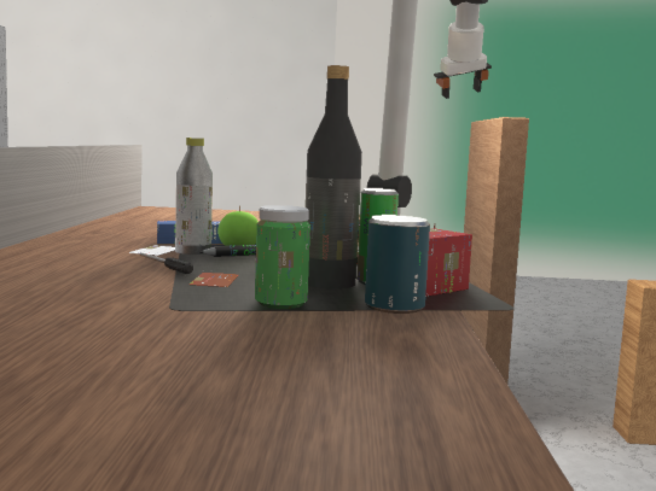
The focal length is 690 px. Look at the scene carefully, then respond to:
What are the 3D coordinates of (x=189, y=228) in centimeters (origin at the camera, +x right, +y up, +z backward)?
(-23.4, 2.8, -115.0)

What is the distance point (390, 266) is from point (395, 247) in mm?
22

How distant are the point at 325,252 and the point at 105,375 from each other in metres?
0.415

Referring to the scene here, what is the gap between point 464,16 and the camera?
1.304m

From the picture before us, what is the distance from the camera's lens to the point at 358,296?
90.2 cm

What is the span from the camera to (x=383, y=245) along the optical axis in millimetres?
809

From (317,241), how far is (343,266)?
0.049 meters

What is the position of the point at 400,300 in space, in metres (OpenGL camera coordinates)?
(0.085, -0.066, -0.813)

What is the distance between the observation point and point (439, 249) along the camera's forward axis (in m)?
0.919

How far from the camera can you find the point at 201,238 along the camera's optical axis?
115.8 centimetres

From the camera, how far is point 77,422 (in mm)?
478

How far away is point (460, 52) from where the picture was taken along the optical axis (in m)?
1.336

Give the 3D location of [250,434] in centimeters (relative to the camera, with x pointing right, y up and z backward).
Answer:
(-5.3, -13.0, -47.2)

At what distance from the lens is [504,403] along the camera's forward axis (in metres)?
0.552

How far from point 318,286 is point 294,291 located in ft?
0.429

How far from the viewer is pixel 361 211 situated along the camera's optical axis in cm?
96.5
